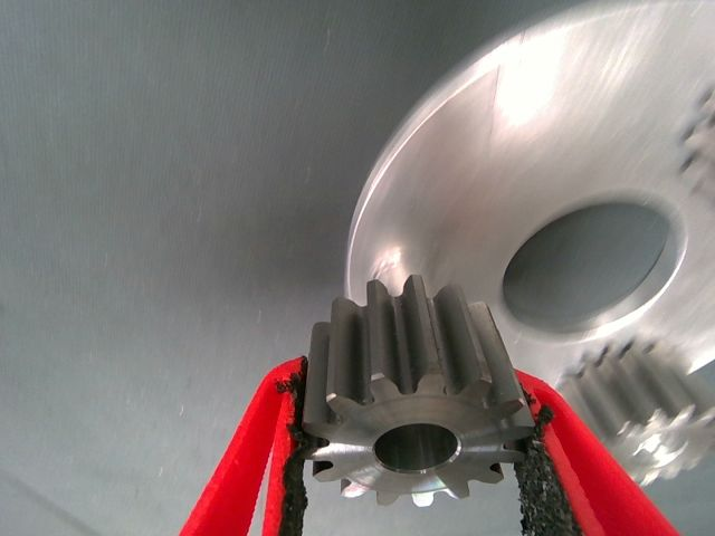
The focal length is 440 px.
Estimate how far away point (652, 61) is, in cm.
9.3
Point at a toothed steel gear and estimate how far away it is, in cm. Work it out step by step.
Location: (418, 412)
Edge pixels: (304, 415), (512, 367)
Size in the image = sqrt((512 - 304)**2 + (415 - 367)**2) = 213 px
Physical size ~ 3.7 cm
Depth = focal length * physical size / size in the image = 440 * 3.7 / 213 = 7.6 cm
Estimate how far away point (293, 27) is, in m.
0.088
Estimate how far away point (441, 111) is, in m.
0.097
